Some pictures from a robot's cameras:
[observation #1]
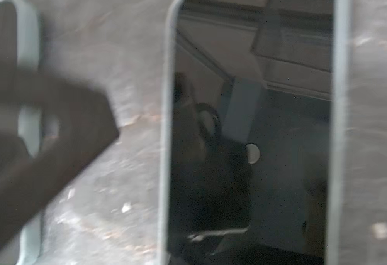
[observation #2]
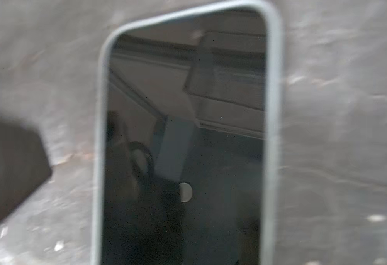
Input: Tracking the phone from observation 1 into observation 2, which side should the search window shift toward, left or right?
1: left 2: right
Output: 1
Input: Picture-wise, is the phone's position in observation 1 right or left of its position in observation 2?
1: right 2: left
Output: 1
